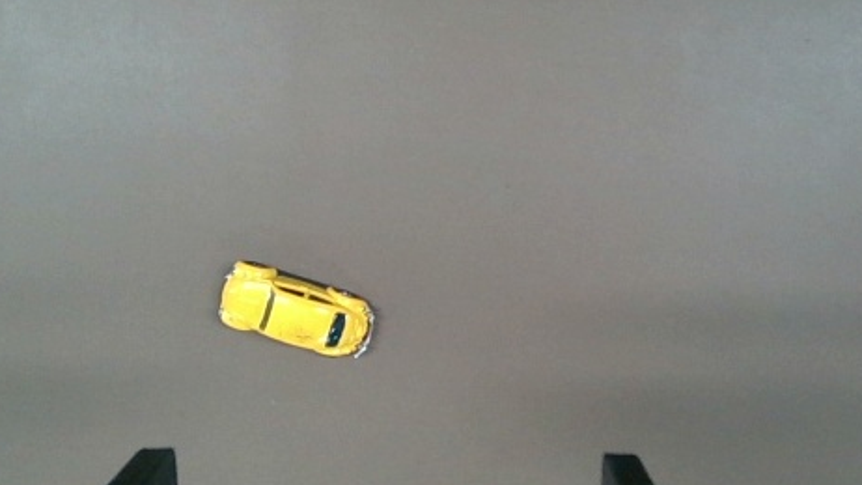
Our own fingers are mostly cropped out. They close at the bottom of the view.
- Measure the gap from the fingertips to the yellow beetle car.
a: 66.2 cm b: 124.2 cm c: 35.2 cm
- c
